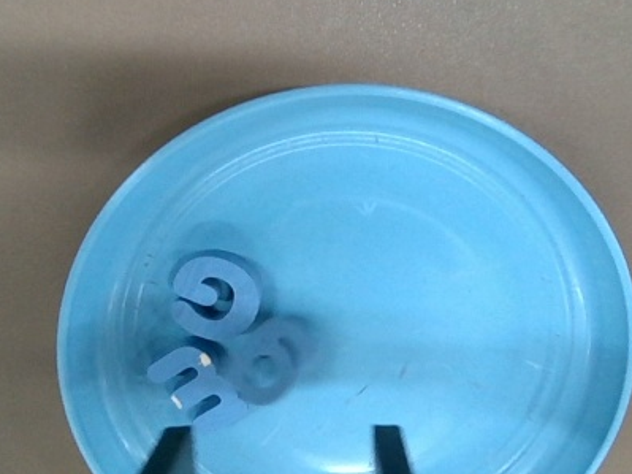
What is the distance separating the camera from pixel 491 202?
0.207m

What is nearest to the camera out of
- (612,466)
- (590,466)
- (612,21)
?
(612,21)

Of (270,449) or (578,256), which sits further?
(270,449)

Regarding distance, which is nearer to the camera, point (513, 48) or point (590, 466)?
point (513, 48)

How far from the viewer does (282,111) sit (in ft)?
0.608

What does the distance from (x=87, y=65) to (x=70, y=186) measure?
4.1 centimetres

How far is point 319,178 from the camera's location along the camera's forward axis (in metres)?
0.207

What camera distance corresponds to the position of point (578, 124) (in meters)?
0.207

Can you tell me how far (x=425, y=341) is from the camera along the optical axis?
0.743 feet

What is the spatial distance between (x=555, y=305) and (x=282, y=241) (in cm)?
9.9

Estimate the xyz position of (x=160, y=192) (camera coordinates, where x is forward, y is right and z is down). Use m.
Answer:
(0.197, -0.050, -0.014)

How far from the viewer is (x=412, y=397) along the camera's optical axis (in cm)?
23.3

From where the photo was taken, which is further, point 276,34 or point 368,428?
point 368,428

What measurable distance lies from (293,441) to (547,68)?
164mm

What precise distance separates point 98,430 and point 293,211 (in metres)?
0.105

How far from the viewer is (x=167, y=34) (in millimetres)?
197

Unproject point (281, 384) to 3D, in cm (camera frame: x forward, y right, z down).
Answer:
(22.6, -1.3, 5.4)

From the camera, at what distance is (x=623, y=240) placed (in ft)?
0.720

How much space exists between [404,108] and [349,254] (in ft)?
0.183

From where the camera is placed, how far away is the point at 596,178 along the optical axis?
0.212m

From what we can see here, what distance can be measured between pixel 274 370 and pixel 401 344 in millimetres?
48

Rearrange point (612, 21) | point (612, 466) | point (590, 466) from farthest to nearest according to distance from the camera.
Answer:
point (612, 466) > point (590, 466) > point (612, 21)

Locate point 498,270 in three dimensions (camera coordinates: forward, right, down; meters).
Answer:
(0.217, 0.065, 0.012)
